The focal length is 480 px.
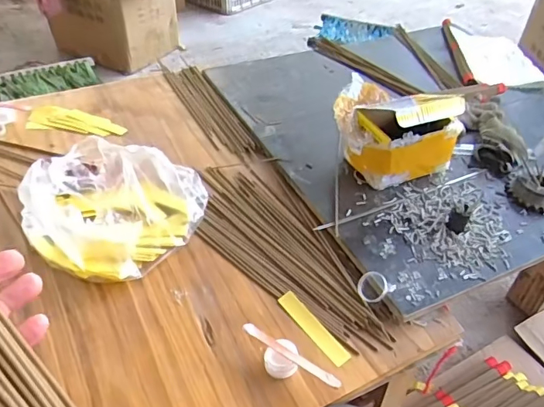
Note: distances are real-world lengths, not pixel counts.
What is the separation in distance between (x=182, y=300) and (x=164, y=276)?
46 millimetres

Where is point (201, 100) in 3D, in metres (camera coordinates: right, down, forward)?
(-0.134, -0.197, 0.936)

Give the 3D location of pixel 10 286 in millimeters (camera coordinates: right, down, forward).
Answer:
(-142, 46, 271)

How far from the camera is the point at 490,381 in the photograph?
93.1 cm

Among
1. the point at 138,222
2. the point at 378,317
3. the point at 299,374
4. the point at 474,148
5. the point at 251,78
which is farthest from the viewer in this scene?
the point at 251,78

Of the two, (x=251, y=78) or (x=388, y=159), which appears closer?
(x=388, y=159)

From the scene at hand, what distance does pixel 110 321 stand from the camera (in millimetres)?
568

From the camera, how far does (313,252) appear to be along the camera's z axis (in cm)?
65.1

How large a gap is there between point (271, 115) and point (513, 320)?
0.73m

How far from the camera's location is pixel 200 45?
2.07m

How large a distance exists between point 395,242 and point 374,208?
71 mm

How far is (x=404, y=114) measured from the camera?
669 mm

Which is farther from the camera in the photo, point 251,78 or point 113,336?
point 251,78

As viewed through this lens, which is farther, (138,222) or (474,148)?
(474,148)

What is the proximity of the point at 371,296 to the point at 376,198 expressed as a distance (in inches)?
6.99

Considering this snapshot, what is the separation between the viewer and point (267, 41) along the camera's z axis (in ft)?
7.12

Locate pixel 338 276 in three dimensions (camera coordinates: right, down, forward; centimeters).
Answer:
(8.7, 9.5, 61.7)

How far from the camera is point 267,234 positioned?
0.68 m

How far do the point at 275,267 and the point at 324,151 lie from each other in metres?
0.25

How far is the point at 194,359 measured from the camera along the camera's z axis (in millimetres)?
535

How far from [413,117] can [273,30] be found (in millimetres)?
1742

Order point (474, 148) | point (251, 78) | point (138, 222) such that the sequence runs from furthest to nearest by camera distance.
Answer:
point (251, 78), point (474, 148), point (138, 222)

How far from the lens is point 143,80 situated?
99.2cm
